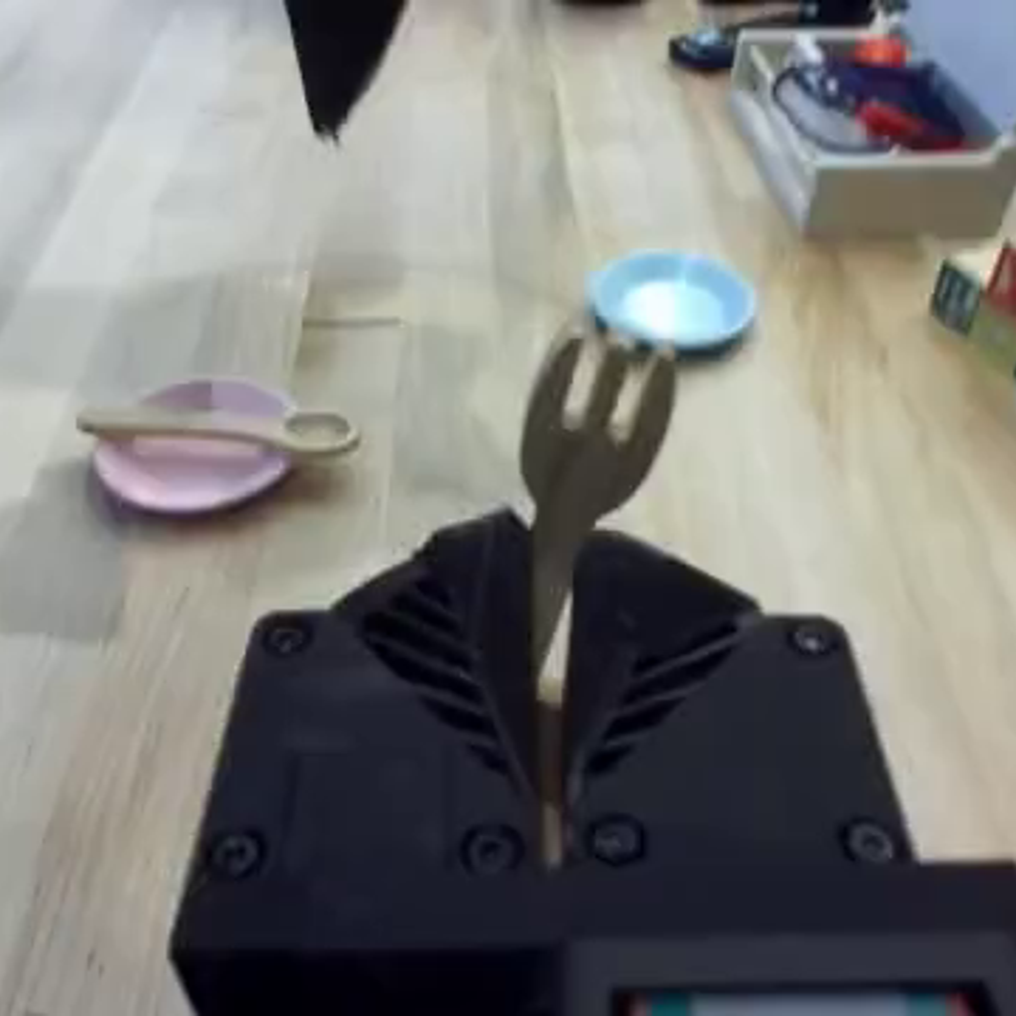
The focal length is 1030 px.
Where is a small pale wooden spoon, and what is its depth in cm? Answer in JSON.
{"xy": [311, 436], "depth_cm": 40.8}
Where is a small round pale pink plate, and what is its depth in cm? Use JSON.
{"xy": [179, 478], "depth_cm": 39.5}
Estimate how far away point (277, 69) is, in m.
0.688
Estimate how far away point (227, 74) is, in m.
0.681
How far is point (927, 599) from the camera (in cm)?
36.8
